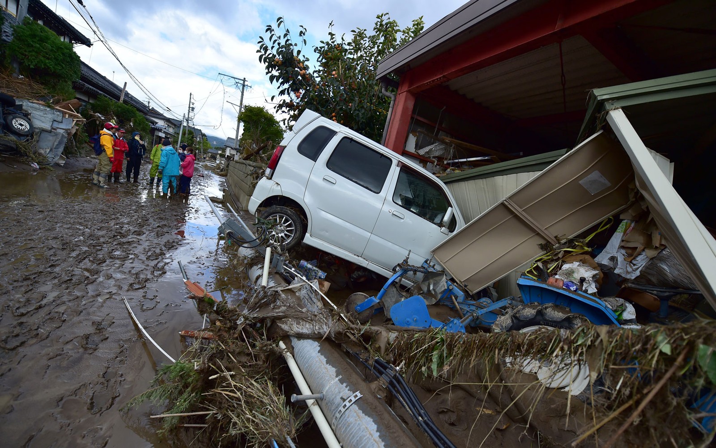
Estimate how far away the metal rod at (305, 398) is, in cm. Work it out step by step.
Edges: (290, 398), (324, 395)
True size ≈ 19.1 cm
Apparent size = √((324 - 290)² + (398 - 395)²) = 34 px
Focal length ≈ 320 px
Distance = focal length · true size / apparent size = 320 · 19.1 / 34 = 179.8 cm
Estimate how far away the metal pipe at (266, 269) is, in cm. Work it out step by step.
Edges: (269, 247), (263, 286)
True size ≈ 38.0 cm
Apparent size = √((269 - 263)² + (286 - 247)²) = 39 px
Distance = focal length · true size / apparent size = 320 · 38.0 / 39 = 311.8 cm
